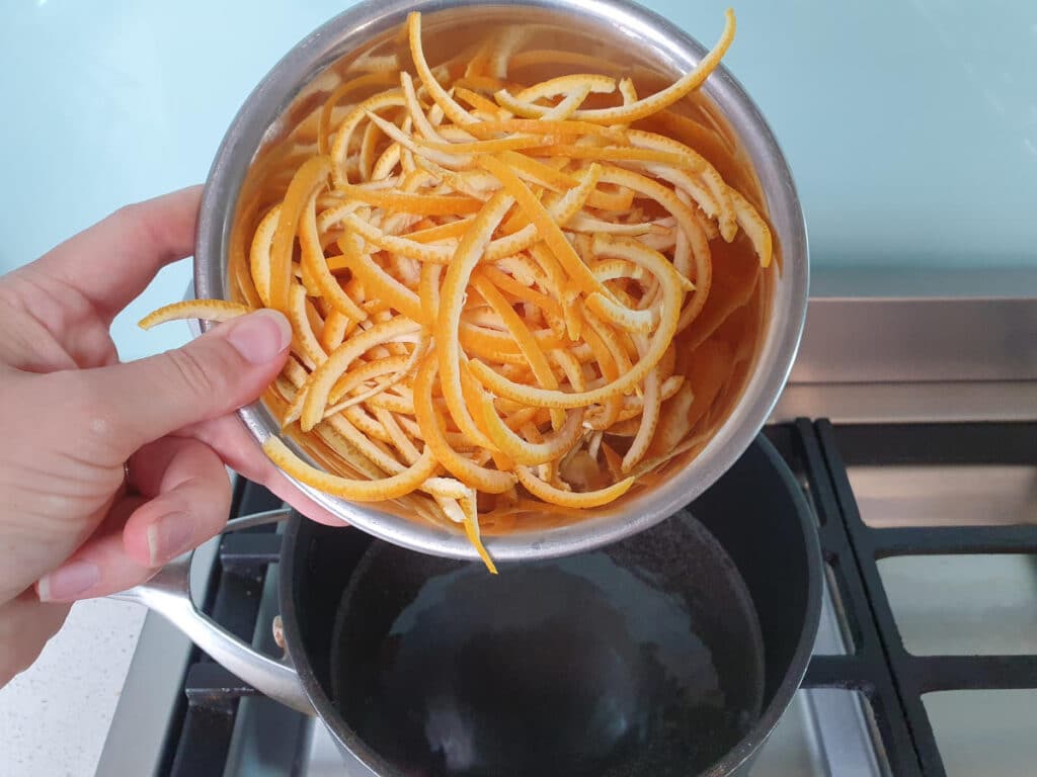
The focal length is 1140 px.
- What does the pot handle at [211, 633] measure across? Reply in plain English.
- Close to 0.053m.
- What's the length of the vector from the pot handle at [211, 633] to the orange peel strip at [456, 306]? Reply in plain English.
- Around 0.140m.
- How wide is the orange peel strip at [456, 306] where the fingers would close on it? Reply in plain English.
- It measures about 0.006m.
